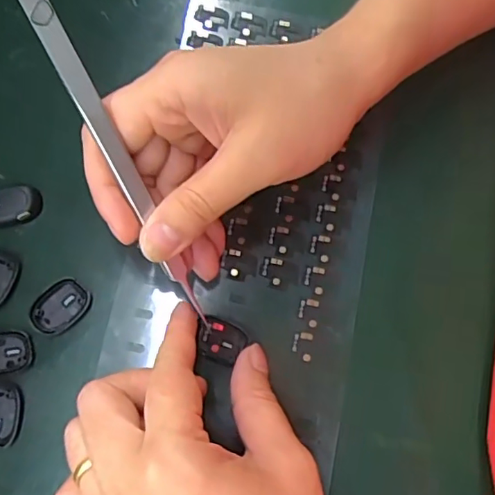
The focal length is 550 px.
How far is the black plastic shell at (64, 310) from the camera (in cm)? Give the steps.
Edges: (37, 329), (81, 286)
Real size: about 2.9 cm
Size in pixels = sqrt((81 - 37)^2 + (329 - 286)^2) = 62 px
Depth = focal length * real size / size in pixels = 550 * 2.9 / 62 = 25.7 cm
